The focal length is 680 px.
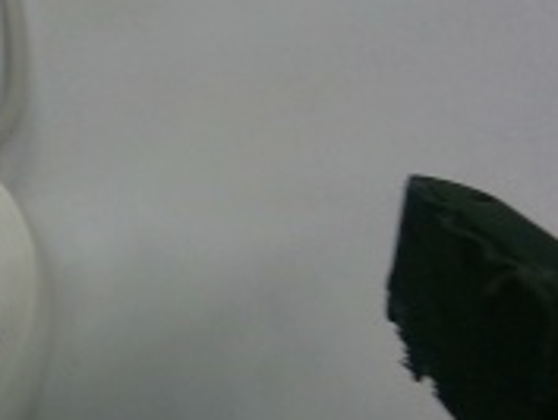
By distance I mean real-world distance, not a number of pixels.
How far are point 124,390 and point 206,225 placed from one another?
5.9 centimetres

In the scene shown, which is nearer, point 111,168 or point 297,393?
point 297,393

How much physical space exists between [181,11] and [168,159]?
84mm

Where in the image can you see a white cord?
(11, 26)

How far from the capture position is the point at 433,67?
0.28 m

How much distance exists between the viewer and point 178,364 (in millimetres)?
178

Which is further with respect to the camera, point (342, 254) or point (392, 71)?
point (392, 71)

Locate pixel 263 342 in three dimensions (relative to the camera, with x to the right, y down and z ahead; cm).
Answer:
(-0.5, 3.6, 18.8)

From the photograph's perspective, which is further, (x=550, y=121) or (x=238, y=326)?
(x=550, y=121)

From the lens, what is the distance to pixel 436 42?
11.46 inches

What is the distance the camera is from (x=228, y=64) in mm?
260

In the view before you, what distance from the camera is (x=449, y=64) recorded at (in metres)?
0.28

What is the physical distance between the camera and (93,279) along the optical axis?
0.19m

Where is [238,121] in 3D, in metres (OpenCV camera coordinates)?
(-0.015, -0.031, 0.241)

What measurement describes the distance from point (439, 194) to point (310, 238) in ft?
0.38

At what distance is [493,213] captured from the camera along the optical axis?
0.10 metres

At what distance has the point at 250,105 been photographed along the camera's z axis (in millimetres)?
248

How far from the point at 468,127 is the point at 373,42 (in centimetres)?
5.2
